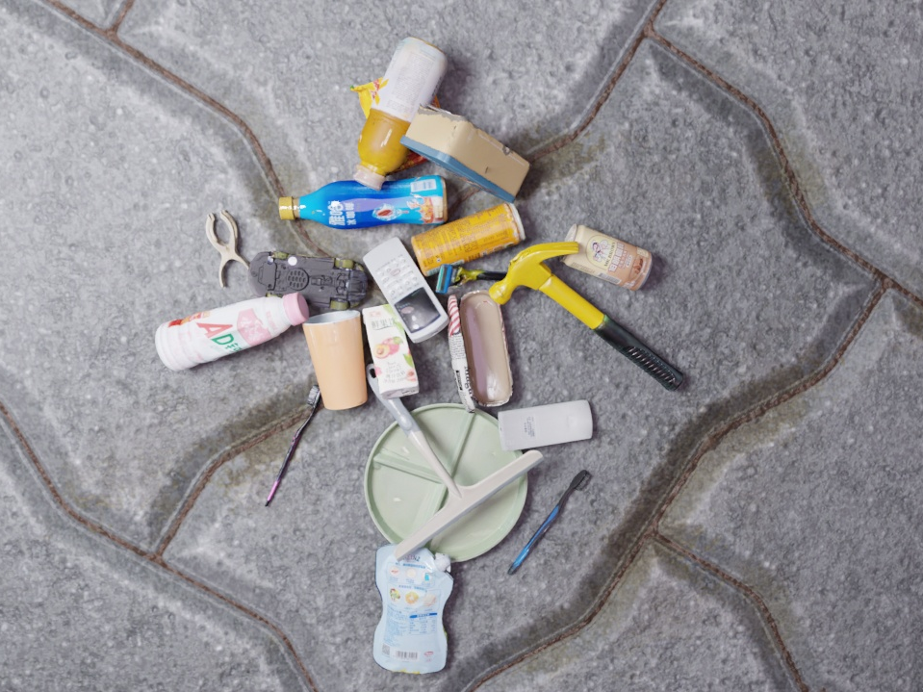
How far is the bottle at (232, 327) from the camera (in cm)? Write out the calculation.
Edge pixels: (156, 351), (307, 306)
True span parallel to the image plane ≈ 20.6 cm
Apparent span = √((307 - 156)² + (351 - 306)²) = 158 px
Focal length ≈ 880 px
Depth = focal length · true span / apparent span = 880 · 20.6 / 158 = 114.7 cm
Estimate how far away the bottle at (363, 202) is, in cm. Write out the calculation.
Edge pixels: (279, 208), (447, 198)
True span parallel to the image plane ≈ 22.2 cm
Apparent span = √((447 - 279)² + (208 - 198)²) = 168 px
Depth = focal length · true span / apparent span = 880 · 22.2 / 168 = 116.3 cm
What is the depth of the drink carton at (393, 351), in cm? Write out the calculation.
Edge pixels: (379, 305), (401, 397)
True span parallel to the image plane ≈ 12.7 cm
Apparent span = √((401 - 379)² + (397 - 305)²) = 95 px
Depth = focal length · true span / apparent span = 880 · 12.7 / 95 = 117.6 cm
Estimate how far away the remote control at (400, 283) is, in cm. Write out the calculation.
Edge pixels: (378, 244), (433, 335)
True span parallel to the image plane ≈ 14.1 cm
Apparent span = √((433 - 378)² + (335 - 244)²) = 106 px
Depth = focal length · true span / apparent span = 880 · 14.1 / 106 = 117.1 cm
